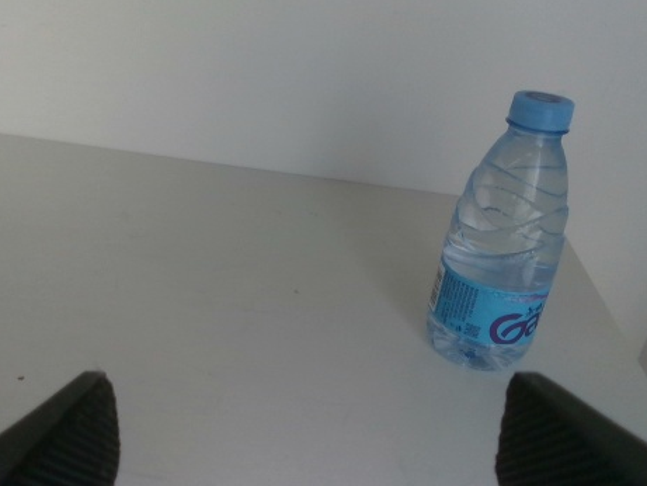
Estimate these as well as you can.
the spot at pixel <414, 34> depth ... 57.7 cm
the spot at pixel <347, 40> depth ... 58.1 cm
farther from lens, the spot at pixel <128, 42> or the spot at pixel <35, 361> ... the spot at pixel <128, 42>
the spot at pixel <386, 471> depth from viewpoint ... 31.6 cm
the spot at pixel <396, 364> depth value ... 39.5 cm
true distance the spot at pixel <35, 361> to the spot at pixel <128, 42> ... 35.2 cm
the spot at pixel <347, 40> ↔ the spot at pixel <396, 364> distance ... 32.0 cm
